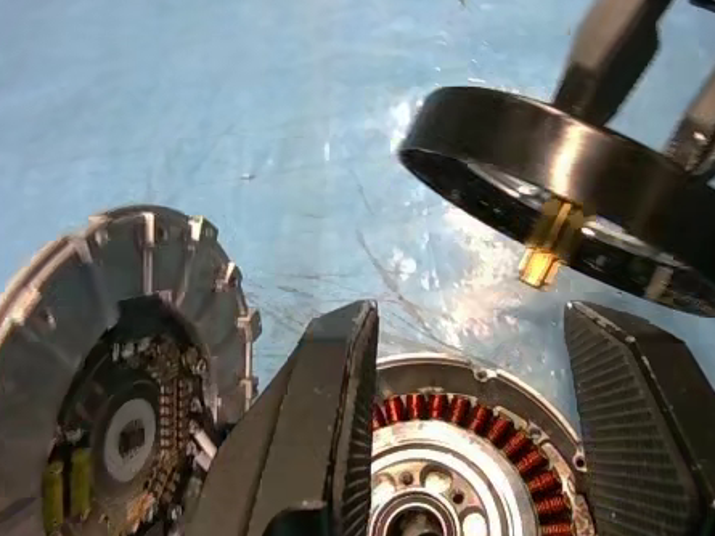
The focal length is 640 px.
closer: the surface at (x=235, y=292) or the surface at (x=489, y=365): The surface at (x=235, y=292)
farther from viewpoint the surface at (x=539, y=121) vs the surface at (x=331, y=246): The surface at (x=331, y=246)
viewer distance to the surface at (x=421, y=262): 244 millimeters
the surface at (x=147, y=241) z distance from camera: 110 millimeters
